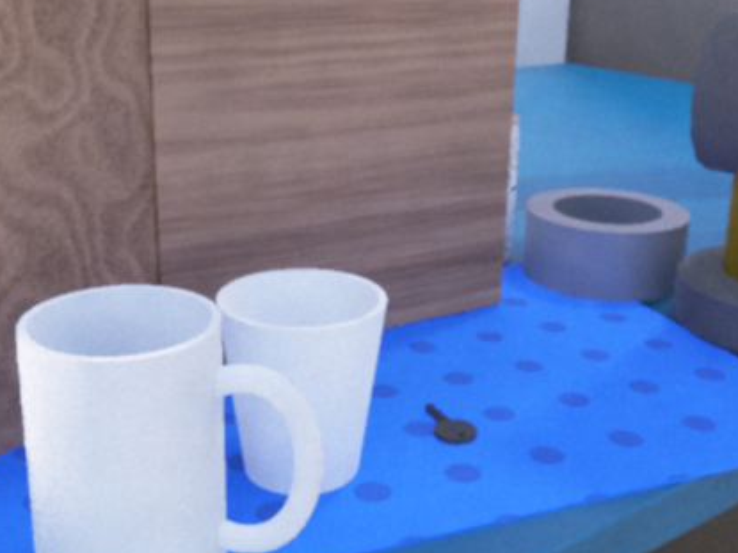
**Question:** Of the mug at pixel (141, 461) and the key at pixel (450, 427), which is a longer way from the camera?
**Answer:** the key

**Question:** The cup at pixel (306, 361) is how far from the mug at pixel (141, 461)?
**Answer:** ~10.2 centimetres

**Question:** Which one is closer up, the spot at pixel (134, 198) or the cup at pixel (306, 361)?
**Answer:** the cup at pixel (306, 361)

**Question:** Give me the difference in range between the spot at pixel (465, 223) and the spot at pixel (146, 264), the first being farther.
**Answer:** ~9.8 centimetres

**Question:** distance from camera to the spot at pixel (237, 514)?
**Answer:** ~44.4 centimetres

